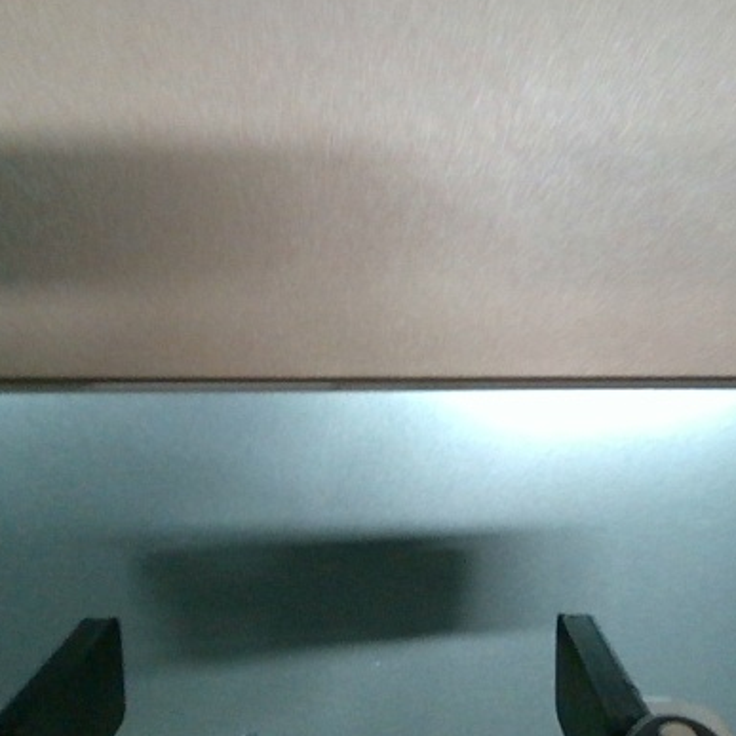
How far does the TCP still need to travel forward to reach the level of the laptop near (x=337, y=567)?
The laptop near (x=337, y=567) is 1.3cm ahead.
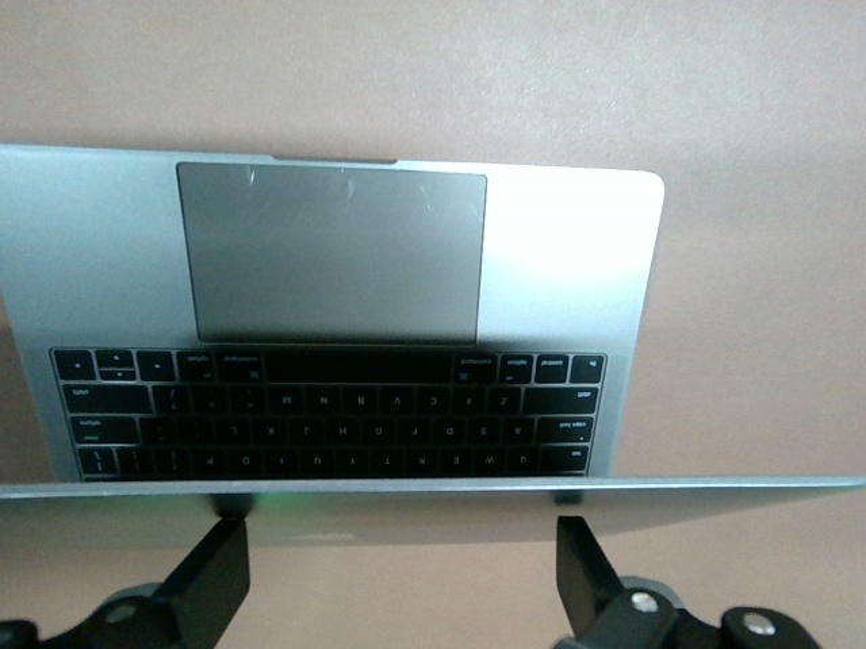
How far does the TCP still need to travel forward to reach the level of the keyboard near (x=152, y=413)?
The keyboard near (x=152, y=413) is 10.2cm ahead.
